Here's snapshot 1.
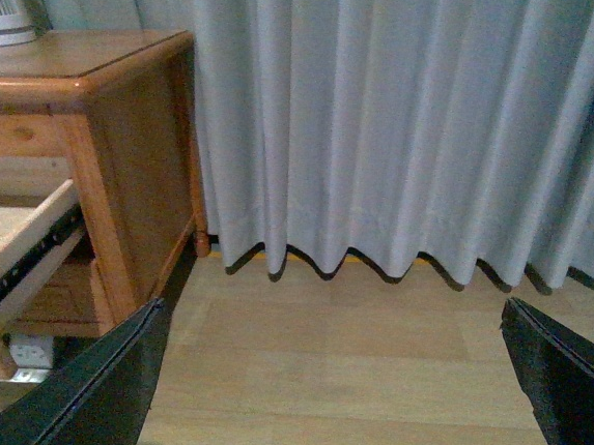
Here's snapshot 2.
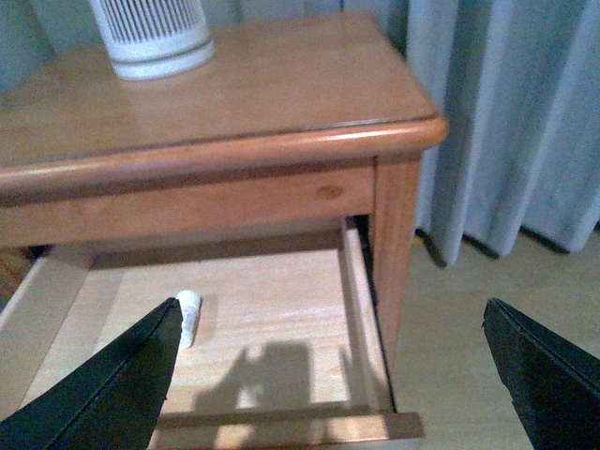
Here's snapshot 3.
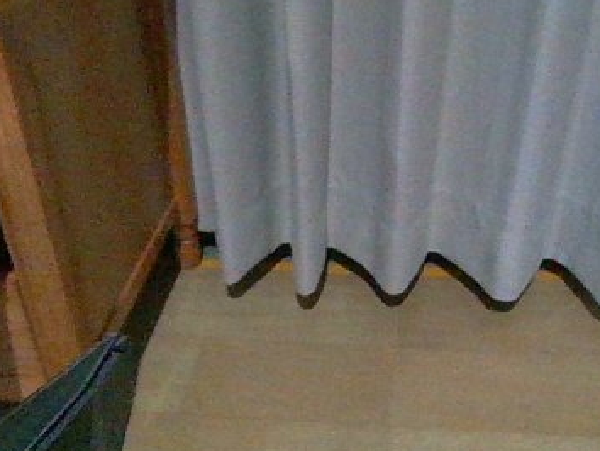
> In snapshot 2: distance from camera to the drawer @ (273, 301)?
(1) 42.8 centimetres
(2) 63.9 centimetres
(1)
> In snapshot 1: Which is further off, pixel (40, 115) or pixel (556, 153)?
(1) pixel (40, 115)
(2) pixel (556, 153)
(2)
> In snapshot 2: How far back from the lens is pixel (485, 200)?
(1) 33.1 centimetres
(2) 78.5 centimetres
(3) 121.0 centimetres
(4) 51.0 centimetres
(2)
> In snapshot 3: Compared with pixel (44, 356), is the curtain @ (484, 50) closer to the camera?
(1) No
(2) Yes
(1)
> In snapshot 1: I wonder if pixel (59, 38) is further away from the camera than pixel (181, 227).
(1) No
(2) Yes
(1)
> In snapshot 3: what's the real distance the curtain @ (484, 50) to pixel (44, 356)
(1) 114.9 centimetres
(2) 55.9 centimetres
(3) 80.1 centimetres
(2)
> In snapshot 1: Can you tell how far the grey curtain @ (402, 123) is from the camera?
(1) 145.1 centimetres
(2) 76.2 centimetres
(2)
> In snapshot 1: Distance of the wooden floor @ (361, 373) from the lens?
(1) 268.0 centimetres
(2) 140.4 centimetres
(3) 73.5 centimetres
(3)
